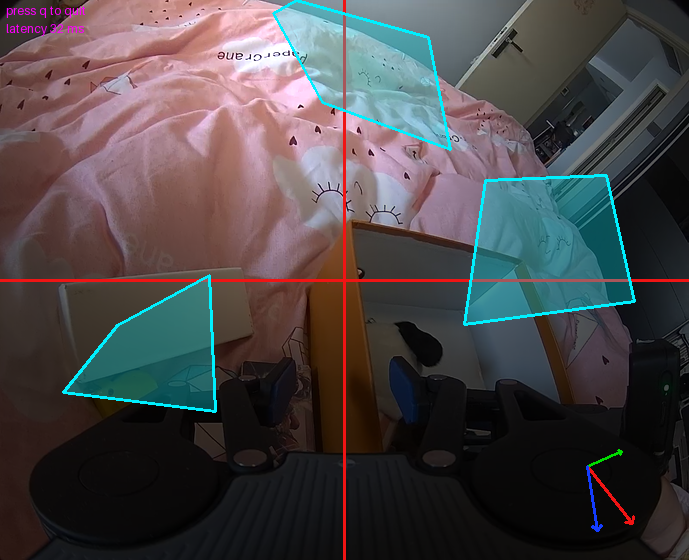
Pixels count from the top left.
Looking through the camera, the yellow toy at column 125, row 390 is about 7 in away.
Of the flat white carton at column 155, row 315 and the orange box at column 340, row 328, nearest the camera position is the flat white carton.
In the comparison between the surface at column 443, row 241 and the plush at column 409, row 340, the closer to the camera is the plush at column 409, row 340.
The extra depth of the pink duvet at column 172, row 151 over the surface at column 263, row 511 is 8 in.
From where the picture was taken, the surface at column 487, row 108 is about 41 in away.
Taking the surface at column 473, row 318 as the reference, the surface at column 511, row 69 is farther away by 47 in.
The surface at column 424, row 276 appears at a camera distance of 13 in.
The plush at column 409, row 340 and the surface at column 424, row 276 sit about 4 in from each other.
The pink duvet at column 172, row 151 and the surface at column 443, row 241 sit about 10 in from each other.
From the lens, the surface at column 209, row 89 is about 14 in away.
